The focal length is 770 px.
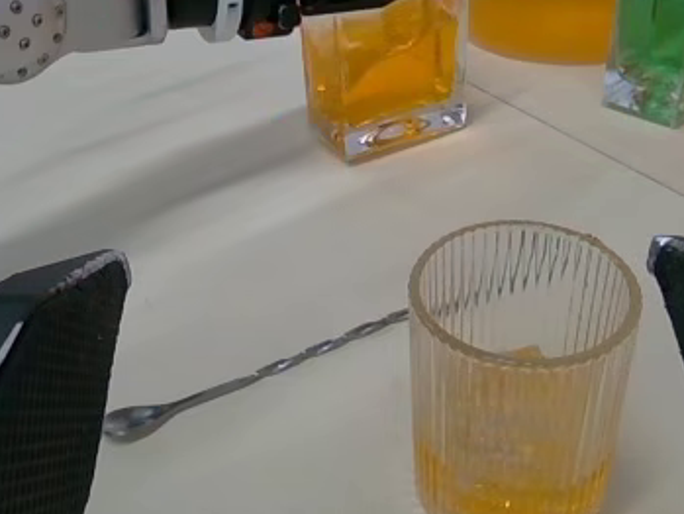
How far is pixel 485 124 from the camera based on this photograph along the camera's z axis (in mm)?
506

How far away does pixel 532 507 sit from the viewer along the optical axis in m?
0.25

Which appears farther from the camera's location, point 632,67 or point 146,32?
point 632,67

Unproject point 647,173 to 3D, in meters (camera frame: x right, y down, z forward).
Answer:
(0.176, -0.048, 0.444)

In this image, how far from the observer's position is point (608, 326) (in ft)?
0.77

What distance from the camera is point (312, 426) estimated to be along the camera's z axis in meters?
0.31

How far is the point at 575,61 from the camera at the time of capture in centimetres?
56.0

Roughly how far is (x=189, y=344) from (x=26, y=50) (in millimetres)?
154

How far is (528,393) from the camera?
214 millimetres

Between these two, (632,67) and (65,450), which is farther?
(632,67)

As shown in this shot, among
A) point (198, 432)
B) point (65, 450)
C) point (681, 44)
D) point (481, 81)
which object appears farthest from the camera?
point (481, 81)

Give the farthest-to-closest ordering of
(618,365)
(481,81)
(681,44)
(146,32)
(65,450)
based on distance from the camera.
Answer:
1. (481,81)
2. (681,44)
3. (146,32)
4. (618,365)
5. (65,450)

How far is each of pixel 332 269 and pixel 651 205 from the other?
179mm

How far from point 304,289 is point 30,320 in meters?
0.31

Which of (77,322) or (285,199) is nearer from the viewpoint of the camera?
(77,322)

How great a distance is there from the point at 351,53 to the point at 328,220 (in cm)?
9.7

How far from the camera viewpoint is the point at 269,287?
1.256 feet

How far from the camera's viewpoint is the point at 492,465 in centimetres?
23.6

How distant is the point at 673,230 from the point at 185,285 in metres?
0.25

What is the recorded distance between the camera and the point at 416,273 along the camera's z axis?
9.52 inches

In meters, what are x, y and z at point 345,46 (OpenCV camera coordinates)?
(0.002, -0.120, 0.432)

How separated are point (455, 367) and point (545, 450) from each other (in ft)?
0.12

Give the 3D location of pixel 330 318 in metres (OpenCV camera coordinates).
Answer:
(-0.006, 0.028, 0.364)
